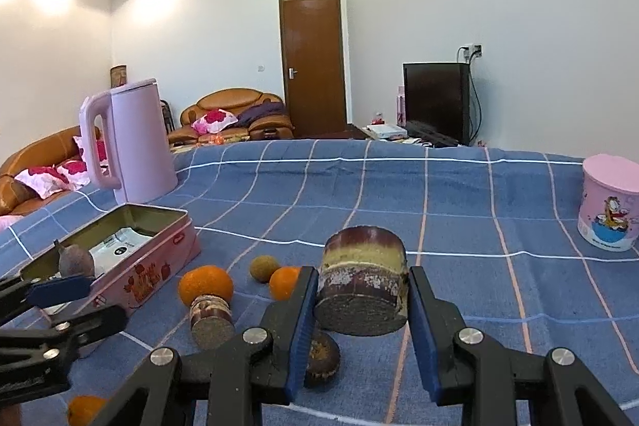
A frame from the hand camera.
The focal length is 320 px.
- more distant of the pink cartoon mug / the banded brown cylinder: The pink cartoon mug
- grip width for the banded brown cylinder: 0.030m
